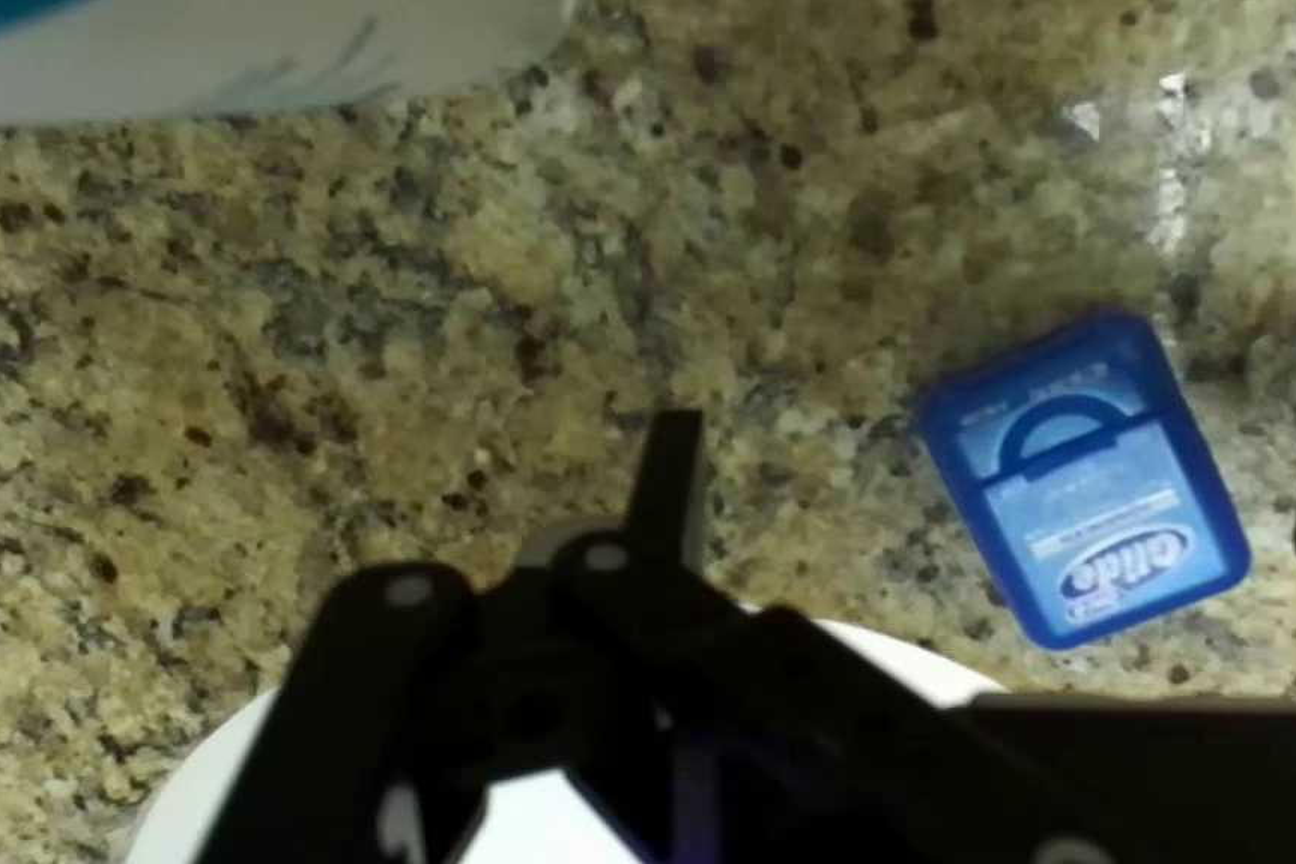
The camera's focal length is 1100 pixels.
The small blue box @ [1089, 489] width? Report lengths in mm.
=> 39 mm
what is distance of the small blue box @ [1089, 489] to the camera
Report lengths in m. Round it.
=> 0.17 m
